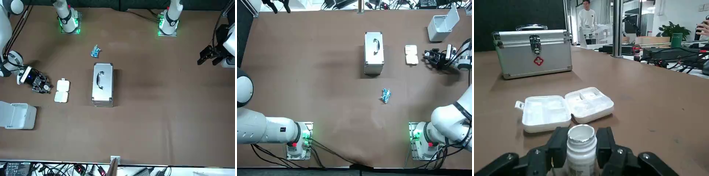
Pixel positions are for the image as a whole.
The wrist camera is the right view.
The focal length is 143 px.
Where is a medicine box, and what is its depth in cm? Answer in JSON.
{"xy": [566, 107], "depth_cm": 26.6}
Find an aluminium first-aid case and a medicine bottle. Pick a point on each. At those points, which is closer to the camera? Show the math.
Aluminium first-aid case: at (533, 51), depth: about 49.2 cm
Medicine bottle: at (580, 148), depth: about 12.3 cm
Comparison: 12.3 < 49.2
Closer: medicine bottle
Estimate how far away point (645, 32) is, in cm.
487.2
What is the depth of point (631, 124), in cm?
23.6
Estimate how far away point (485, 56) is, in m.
1.115
